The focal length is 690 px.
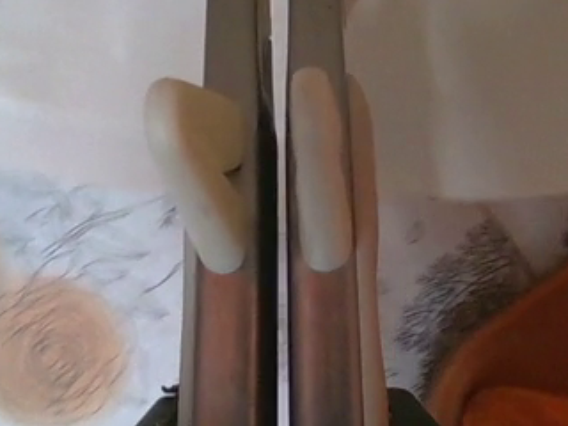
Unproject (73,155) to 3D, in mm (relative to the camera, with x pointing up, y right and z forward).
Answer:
(15, -56, 183)

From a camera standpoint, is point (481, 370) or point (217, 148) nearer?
point (217, 148)

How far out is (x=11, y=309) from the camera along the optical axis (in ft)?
0.59

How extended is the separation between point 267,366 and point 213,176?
2.3 centimetres

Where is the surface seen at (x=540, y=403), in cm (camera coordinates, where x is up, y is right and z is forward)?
(-5.2, 7.0, 19.2)

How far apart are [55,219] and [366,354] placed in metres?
0.12

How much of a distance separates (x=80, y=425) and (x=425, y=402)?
9.7 cm

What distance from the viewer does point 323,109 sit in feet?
0.29

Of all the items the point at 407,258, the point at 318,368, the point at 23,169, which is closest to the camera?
the point at 318,368

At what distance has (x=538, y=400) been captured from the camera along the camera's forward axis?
193 millimetres

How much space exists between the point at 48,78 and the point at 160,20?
0.03m

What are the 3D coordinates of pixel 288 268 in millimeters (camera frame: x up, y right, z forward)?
(-7, 0, 85)

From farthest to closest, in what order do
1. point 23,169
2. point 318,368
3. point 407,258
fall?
1. point 407,258
2. point 23,169
3. point 318,368

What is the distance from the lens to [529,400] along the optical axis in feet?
0.63

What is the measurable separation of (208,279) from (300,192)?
0.01 meters

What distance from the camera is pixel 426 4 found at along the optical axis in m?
0.20

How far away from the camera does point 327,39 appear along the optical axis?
0.304 ft

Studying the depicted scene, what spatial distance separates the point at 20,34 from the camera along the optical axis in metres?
0.18

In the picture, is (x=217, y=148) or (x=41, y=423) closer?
(x=217, y=148)

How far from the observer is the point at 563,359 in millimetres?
205

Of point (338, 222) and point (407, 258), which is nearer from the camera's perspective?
point (338, 222)

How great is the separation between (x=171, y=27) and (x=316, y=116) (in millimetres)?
111

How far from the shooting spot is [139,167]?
0.19 m
